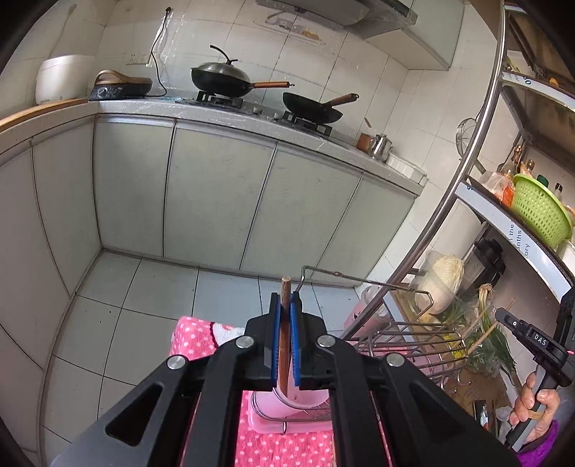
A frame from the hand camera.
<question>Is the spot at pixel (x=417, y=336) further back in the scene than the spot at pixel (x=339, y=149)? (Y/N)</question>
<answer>N.</answer>
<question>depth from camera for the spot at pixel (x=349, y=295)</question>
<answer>About 1.348 m.</answer>
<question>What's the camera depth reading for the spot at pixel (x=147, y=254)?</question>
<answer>About 0.956 m.</answer>
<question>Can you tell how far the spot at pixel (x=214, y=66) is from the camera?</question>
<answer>About 0.697 m.</answer>
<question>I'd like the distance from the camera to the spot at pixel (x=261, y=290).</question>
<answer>About 1.136 m.</answer>
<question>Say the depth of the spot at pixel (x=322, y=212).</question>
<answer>About 0.976 m.</answer>
